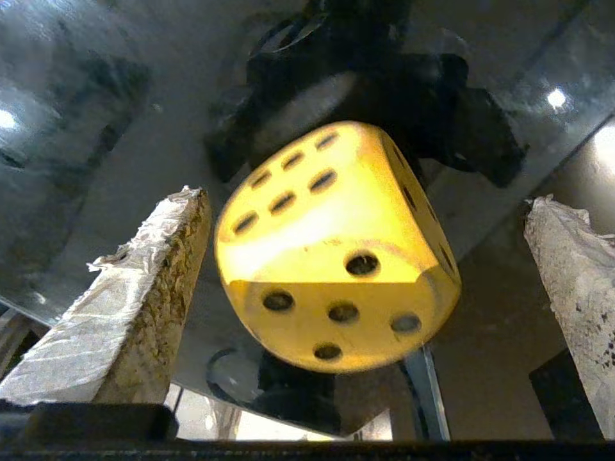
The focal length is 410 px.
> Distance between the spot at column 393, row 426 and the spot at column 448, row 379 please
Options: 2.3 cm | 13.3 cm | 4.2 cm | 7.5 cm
4.2 cm
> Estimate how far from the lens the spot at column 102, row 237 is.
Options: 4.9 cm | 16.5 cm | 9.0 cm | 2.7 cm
16.5 cm
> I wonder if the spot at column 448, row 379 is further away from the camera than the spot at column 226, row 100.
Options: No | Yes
Yes
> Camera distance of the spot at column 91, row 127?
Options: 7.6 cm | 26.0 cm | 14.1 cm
14.1 cm
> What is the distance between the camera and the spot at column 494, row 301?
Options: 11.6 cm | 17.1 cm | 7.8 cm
17.1 cm
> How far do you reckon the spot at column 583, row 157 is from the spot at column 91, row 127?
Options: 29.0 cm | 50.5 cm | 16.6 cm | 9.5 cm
16.6 cm
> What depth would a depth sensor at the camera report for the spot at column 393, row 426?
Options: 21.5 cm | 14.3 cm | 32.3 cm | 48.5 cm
21.5 cm
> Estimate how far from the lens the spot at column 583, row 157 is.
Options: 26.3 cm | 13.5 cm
13.5 cm
